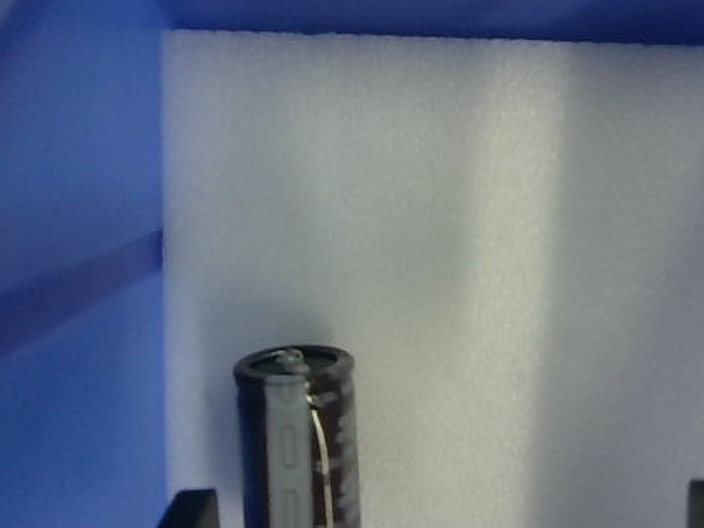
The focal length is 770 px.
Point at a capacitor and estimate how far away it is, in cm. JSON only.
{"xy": [296, 387], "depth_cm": 19.9}
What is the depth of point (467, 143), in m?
0.211
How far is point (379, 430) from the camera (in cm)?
22.3
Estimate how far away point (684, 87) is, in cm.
20.5
